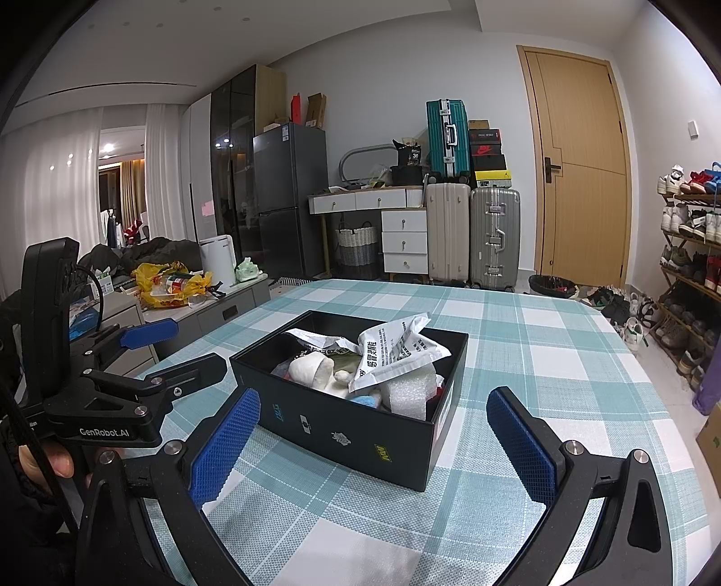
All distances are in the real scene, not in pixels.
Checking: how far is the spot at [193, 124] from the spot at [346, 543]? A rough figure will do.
They're about 396 centimetres apart.
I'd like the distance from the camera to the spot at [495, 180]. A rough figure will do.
Around 162 centimetres.
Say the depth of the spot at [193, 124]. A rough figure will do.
Somewhere near 227 centimetres.
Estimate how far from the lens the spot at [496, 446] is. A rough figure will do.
About 20 centimetres from the camera.
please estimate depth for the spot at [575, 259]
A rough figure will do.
It's roughly 187 centimetres from the lens.
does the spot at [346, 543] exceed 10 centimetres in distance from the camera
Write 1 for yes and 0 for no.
1
